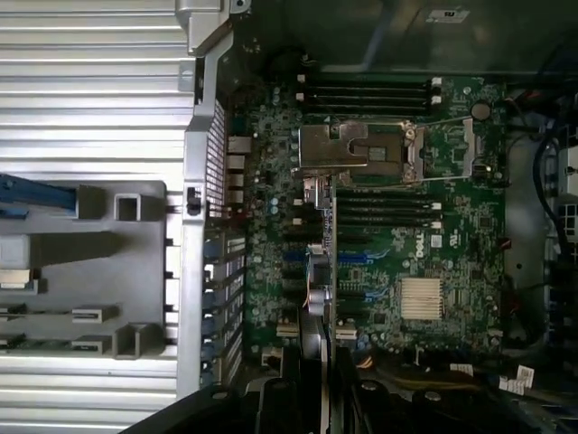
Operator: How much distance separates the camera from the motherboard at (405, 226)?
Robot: 39.2 cm
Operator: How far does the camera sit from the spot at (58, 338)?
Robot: 41.3 cm
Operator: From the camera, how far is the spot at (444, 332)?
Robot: 39.1 cm
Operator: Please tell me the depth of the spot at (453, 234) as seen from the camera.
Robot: 39.4 cm
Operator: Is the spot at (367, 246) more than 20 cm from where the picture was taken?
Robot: yes
